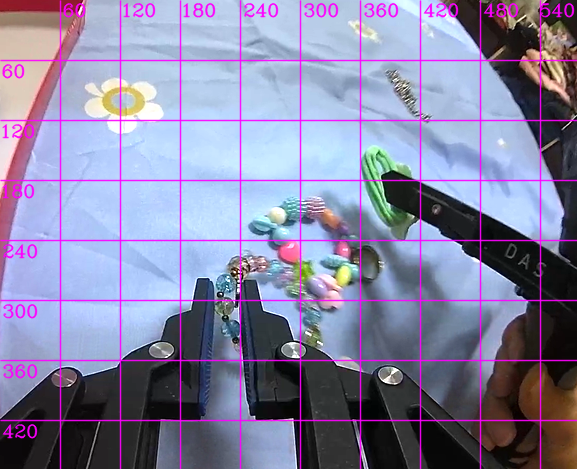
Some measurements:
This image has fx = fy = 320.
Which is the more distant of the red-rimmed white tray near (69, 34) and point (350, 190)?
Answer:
point (350, 190)
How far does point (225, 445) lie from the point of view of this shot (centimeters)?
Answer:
11.9
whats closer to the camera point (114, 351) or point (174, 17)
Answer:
point (114, 351)
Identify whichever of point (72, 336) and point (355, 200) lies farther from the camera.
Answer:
point (355, 200)
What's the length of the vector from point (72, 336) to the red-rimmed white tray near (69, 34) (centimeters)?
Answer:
17.0
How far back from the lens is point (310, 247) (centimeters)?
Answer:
18.1
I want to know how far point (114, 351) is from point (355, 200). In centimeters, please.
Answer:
17.1
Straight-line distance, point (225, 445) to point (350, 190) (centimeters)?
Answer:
17.1
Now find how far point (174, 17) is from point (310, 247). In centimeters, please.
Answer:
20.8
